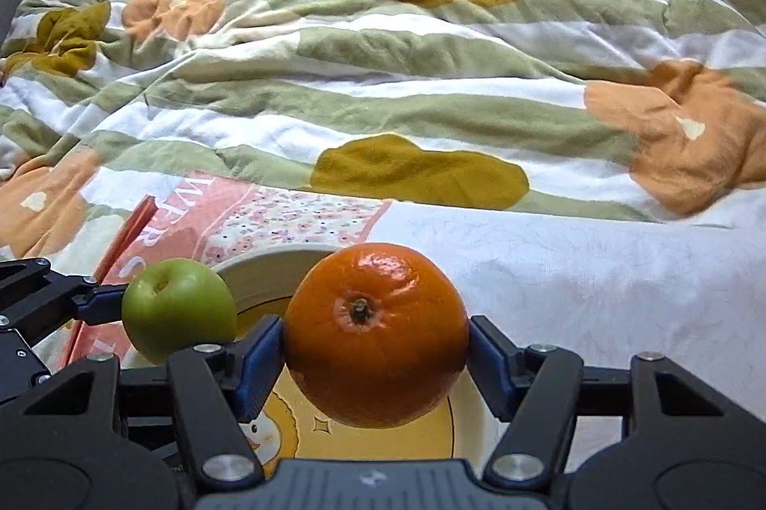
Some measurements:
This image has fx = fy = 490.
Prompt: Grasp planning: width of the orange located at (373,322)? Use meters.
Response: 0.048 m

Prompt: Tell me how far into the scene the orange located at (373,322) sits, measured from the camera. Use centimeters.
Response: 11.8 cm

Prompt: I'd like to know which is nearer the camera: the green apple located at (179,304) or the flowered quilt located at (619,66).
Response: the green apple

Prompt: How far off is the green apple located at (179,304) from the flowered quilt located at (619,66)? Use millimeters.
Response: 628 mm

